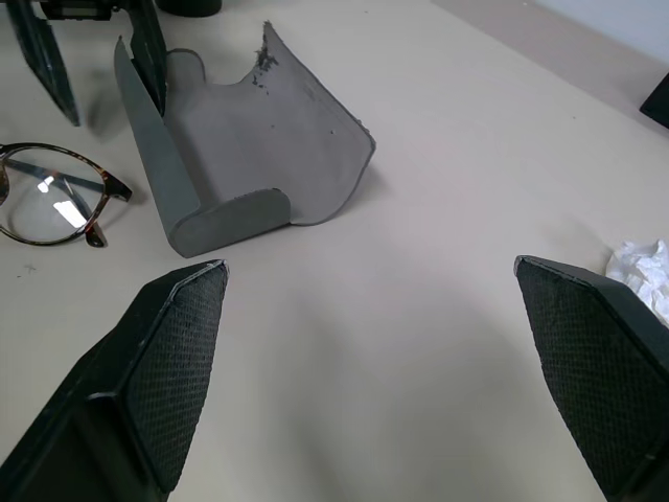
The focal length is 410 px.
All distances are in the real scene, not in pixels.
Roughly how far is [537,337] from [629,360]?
0.094 feet

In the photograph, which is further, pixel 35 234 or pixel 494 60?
pixel 494 60

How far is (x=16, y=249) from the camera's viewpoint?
0.184 meters

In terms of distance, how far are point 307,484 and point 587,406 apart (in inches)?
3.96

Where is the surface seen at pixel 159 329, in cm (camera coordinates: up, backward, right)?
(-1.3, -6.5, -2.7)

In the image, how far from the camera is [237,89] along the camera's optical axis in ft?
0.958

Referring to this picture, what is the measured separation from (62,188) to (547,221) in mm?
276

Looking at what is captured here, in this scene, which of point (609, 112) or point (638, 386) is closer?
point (638, 386)

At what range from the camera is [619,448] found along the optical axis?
0.209 feet

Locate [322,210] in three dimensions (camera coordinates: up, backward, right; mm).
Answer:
(21, -227, -4)

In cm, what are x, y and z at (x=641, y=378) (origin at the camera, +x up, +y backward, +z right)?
(-1.9, -5.9, 4.5)

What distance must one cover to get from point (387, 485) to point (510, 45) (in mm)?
471

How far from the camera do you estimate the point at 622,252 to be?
23.4cm

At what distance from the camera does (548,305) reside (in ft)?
0.279

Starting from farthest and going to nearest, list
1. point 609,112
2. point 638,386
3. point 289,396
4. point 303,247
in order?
point 609,112, point 303,247, point 289,396, point 638,386

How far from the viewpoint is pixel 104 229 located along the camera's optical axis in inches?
7.82

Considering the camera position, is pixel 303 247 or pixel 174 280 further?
pixel 303 247

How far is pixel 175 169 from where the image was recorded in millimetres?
187

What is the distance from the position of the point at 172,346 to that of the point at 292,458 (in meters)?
0.094

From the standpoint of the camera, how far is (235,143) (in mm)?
254

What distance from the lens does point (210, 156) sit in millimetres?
245

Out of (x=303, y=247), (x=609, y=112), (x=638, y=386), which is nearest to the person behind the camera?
(x=638, y=386)
